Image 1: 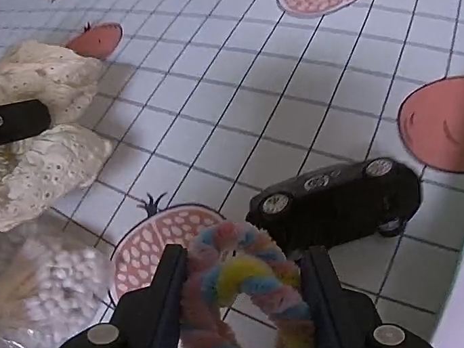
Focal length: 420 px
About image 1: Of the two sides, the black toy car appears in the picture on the right.
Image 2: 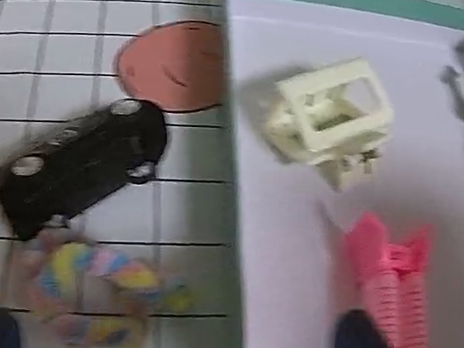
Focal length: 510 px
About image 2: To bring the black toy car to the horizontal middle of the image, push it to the right.
